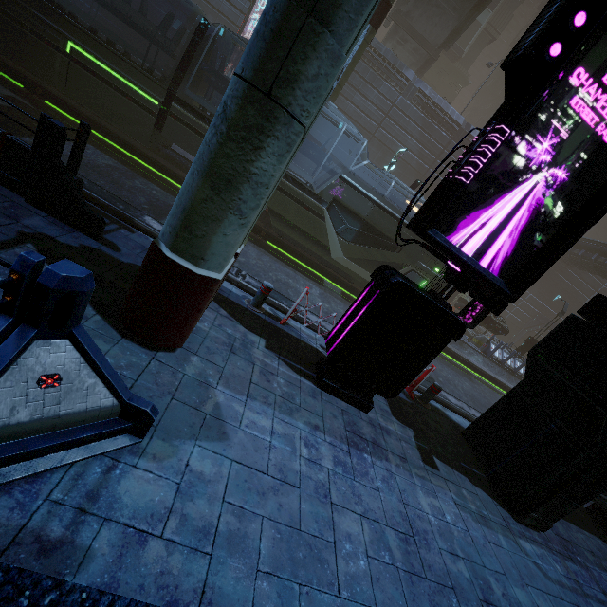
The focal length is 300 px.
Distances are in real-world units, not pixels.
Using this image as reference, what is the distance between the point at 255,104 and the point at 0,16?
1437 cm

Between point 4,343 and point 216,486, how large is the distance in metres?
2.02

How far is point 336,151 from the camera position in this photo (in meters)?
27.4

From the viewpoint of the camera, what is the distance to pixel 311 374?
5371 millimetres

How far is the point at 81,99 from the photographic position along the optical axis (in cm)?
1114

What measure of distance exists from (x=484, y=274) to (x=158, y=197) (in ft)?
36.3

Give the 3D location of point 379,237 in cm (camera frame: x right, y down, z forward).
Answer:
(333, -287, 1322)

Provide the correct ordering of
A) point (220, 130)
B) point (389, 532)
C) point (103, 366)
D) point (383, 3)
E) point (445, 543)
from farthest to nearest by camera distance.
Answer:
point (383, 3) > point (445, 543) > point (389, 532) > point (220, 130) > point (103, 366)

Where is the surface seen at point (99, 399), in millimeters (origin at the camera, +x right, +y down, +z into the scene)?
(-1644, 774, 2441)

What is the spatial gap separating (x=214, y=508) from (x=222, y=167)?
3085mm

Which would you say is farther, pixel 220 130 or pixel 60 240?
pixel 60 240

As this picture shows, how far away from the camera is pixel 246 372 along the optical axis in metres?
4.38

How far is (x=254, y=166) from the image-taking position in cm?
286

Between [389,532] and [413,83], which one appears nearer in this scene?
[389,532]

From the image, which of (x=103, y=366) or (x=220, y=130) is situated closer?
(x=103, y=366)

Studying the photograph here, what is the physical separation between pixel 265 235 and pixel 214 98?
753 inches

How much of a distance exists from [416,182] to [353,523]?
17.2 metres

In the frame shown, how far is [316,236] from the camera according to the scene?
43.3 ft

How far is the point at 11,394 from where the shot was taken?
2029 millimetres

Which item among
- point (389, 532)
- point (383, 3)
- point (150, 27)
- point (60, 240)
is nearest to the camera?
point (389, 532)

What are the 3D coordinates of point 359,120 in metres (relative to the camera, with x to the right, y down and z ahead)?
(4.91, -15.89, 26.42)

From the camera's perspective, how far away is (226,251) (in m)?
3.30

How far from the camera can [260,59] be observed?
254 centimetres
